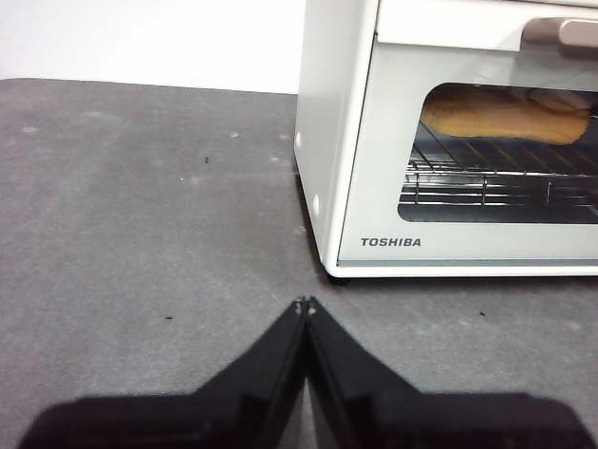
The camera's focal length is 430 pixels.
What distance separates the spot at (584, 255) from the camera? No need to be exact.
300 mm
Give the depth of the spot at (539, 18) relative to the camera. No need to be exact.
204 mm
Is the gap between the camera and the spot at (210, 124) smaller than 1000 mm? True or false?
true
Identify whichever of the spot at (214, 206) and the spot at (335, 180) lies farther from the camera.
the spot at (214, 206)
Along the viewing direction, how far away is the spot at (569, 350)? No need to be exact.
282 mm
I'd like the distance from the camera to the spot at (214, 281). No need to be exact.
310 mm
